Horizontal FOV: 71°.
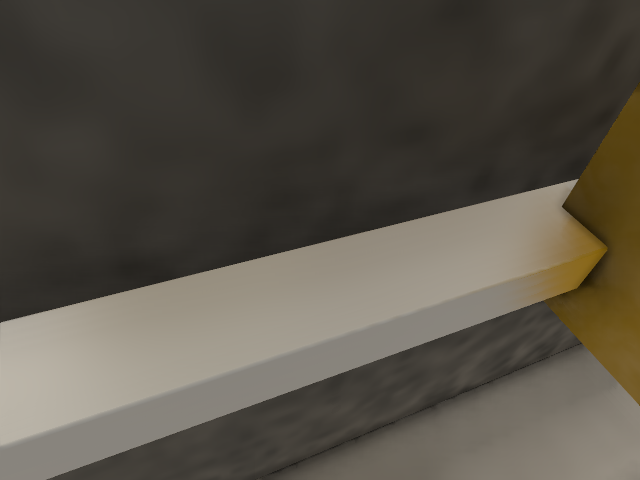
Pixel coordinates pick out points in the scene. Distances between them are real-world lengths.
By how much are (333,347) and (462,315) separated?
0.269ft

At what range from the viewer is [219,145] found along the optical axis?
21.7 centimetres

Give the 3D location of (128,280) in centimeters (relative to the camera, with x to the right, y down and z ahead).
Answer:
(-10.9, 2.3, 25.4)

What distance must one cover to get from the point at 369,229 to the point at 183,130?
0.151 m

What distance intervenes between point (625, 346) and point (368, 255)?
171 millimetres

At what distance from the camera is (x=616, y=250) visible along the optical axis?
0.264 metres

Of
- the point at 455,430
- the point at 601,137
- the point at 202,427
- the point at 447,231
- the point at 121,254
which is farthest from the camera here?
the point at 455,430

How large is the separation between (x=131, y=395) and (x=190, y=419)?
36 millimetres

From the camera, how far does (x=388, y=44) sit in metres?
0.216

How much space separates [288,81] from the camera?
0.683 ft

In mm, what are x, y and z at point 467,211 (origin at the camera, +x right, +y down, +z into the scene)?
(92, -18, 281)

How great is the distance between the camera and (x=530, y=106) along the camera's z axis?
29.0 centimetres

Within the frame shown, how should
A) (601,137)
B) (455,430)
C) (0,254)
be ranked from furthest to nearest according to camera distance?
1. (455,430)
2. (601,137)
3. (0,254)

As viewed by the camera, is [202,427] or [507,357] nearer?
[202,427]

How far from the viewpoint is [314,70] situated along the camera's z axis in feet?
0.688

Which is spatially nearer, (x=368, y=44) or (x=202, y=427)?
(x=368, y=44)

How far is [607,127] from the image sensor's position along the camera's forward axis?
0.344 metres

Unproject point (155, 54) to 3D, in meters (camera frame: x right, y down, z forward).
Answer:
(-0.065, -0.073, 0.177)

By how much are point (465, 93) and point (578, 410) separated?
0.649 meters

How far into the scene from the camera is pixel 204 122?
0.206 metres

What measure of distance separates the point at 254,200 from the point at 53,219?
9.8 cm

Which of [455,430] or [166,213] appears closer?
[166,213]

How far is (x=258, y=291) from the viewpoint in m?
0.223
